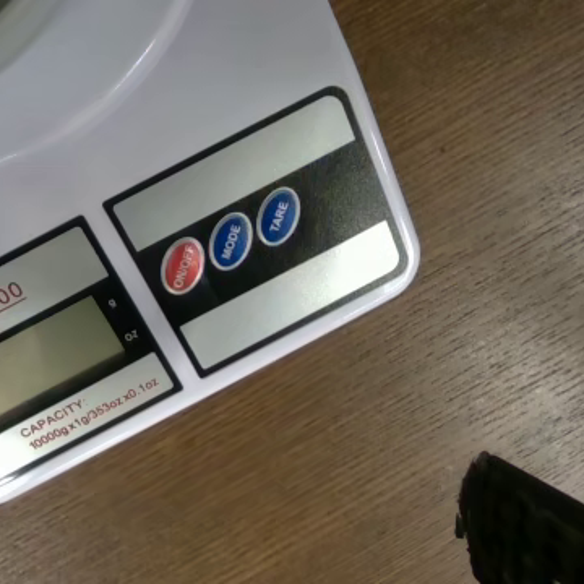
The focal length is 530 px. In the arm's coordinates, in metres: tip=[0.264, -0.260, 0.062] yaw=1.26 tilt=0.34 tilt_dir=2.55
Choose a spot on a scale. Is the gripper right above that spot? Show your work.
Scale: pixel (239, 325)
Spot straight below the gripper: (202, 384)
Gap right in the image: about 0.010 m
Gap up in the image: about 0.018 m
Image right, in the arm's axes = (cos(yaw), sin(yaw)) = (cos(1.26), sin(1.26)) = (0.306, 0.952)
Image up, in the arm's axes = (-sin(yaw), cos(yaw)) = (-0.952, 0.306)
Move = gap right * image right + gap up * image up = 0.010 * (0.306, 0.952) + 0.018 * (-0.952, 0.306) = (-0.014, 0.015) m
New position = tip + move = (0.264, -0.260) + (-0.014, 0.015) = (0.250, -0.245) m
Distance to move = sqrt((-0.014)^2 + 0.015^2) = 0.021 m
Lined up (within 0.02 m)? 0.021 >= 0.02, so no
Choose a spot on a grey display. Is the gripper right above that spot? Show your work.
Grey display: pixel (21, 365)
Spot straight below the gripper: (202, 384)
Gap right in the image: about -0.049 m
Gap up in the image: about 0.007 m
Image right, in the arm's axes = (cos(yaw), sin(yaw)) = (cos(1.26), sin(1.26)) = (0.306, 0.952)
Image up, in the arm's axes = (-sin(yaw), cos(yaw)) = (-0.952, 0.306)
Move = gap right * image right + gap up * image up = -0.049 * (0.306, 0.952) + 0.007 * (-0.952, 0.306) = (-0.022, -0.045) m
New position = tip + move = (0.264, -0.260) + (-0.022, -0.045) = (0.242, -0.305) m
Distance to move = sqrt((-0.022)^2 + (-0.045)^2) = 0.050 m
Lined up (within 0.02 m)? 0.050 >= 0.02, so no
